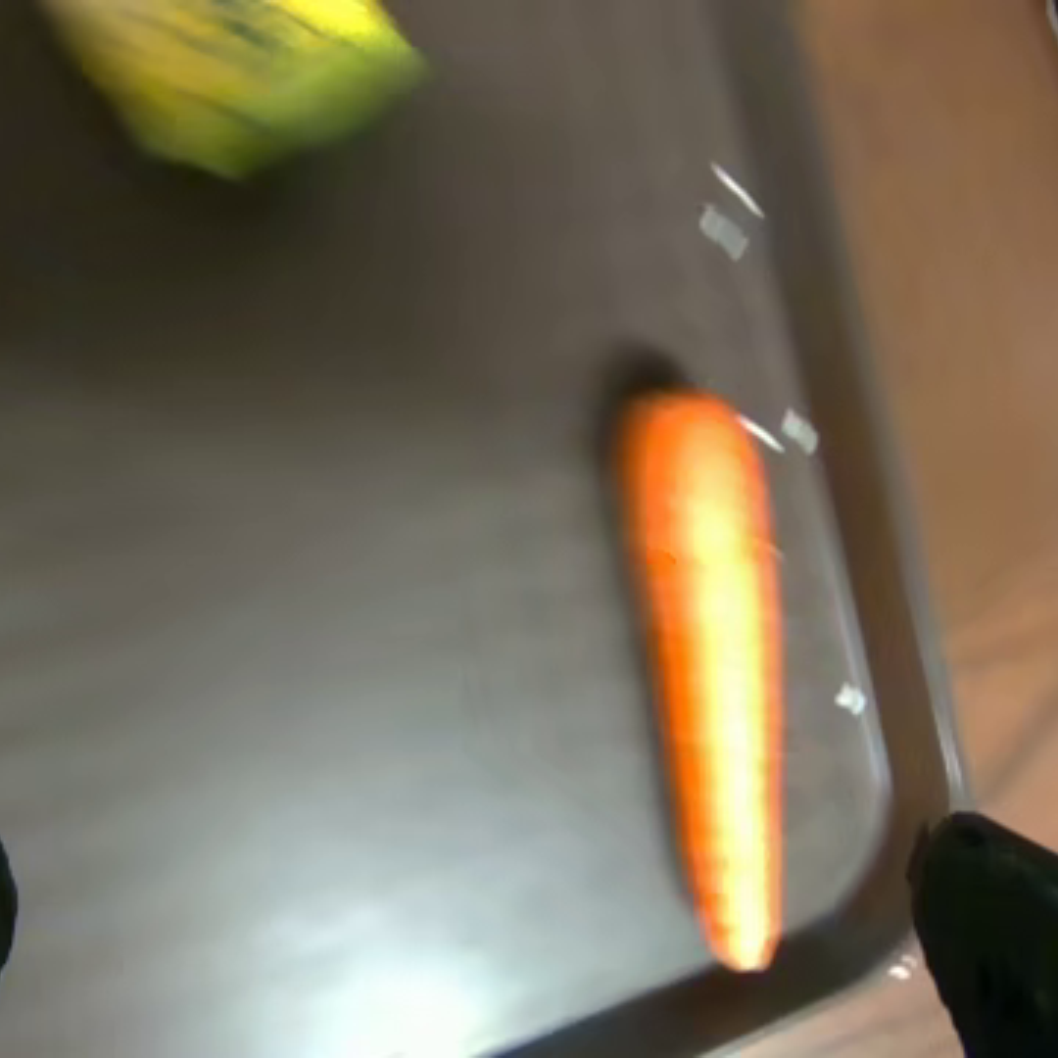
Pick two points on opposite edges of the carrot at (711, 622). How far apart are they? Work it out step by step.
Actual size: about 14.4 cm
Endpoints: (677, 391), (763, 969)
Size in the image = sqrt((763 - 677)^2 + (969 - 391)^2) = 584 px
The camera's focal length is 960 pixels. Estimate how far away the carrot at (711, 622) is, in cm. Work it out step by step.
Distance = focal length * actual size / size in the image = 960 * 14.4 / 584 = 23.7 cm
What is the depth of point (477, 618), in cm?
22.1
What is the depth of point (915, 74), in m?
0.246
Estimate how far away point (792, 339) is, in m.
0.238
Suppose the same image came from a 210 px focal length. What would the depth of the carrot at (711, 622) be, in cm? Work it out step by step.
Distance = focal length * actual size / size in the image = 210 * 14.4 / 584 = 5.2 cm
